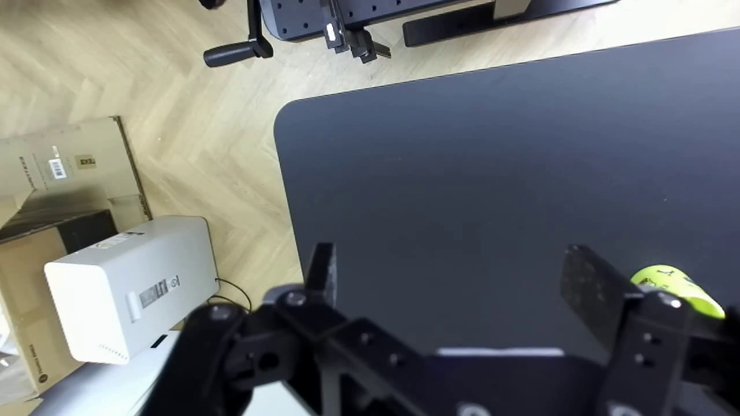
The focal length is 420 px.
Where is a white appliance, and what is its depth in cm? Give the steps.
Position in the image: (129, 285)
Edges: (116, 234), (158, 336)
Size in pixels = sqrt((158 - 116)^2 + (336 - 234)^2) = 110 px
True size ≈ 37.8 cm
Distance = focal length * true size / size in pixels = 420 * 37.8 / 110 = 144.3 cm
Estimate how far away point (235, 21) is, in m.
1.428
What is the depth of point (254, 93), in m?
1.486
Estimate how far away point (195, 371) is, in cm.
8.7
